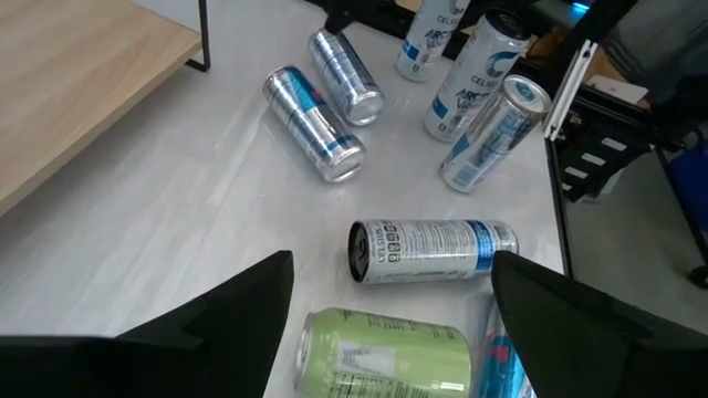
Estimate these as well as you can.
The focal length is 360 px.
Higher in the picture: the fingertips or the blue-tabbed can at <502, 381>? The fingertips are higher in the picture.
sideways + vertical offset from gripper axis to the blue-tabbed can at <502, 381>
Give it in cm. Slide 10.7 cm to the right and 17.8 cm down.
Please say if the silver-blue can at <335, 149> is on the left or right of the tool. For the silver-blue can at <335, 149>, it's left.
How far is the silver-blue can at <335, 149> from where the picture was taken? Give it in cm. That's 36.4 cm.
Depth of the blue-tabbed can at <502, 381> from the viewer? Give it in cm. About 28.7 cm.
